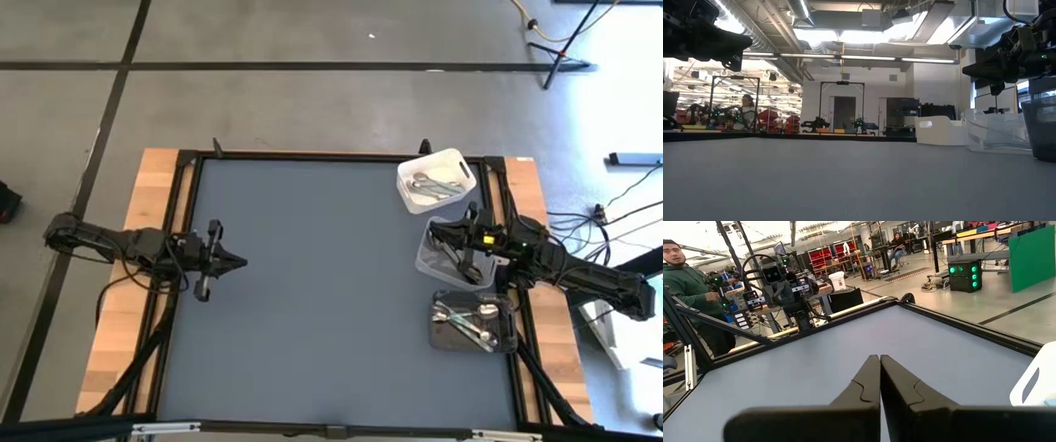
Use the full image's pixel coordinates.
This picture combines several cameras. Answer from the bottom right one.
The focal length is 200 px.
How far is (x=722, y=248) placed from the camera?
148.81 inches

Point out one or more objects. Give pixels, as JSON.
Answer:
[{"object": "person", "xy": [685, 273]}]

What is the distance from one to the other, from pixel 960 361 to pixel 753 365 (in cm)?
57.6

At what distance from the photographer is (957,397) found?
29.3 cm

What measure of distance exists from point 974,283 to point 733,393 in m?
3.470

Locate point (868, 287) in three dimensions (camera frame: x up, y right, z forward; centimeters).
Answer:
(94.1, 20.8, 439.2)

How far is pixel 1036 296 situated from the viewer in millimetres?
2395

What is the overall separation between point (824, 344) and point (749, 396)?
0.243 meters

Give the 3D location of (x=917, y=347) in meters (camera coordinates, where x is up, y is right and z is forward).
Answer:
(-0.037, 0.132, 0.453)

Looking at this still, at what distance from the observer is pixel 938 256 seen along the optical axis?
4.230 metres

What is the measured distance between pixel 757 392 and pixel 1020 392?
1.590 feet

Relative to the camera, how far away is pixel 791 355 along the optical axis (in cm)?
61.5

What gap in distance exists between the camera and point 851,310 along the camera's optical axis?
81.1 cm

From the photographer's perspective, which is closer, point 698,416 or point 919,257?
point 698,416

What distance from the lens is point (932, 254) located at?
400.6 cm

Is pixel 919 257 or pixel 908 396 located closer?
pixel 908 396

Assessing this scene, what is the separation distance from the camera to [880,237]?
4.522 metres

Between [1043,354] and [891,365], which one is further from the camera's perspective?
[1043,354]
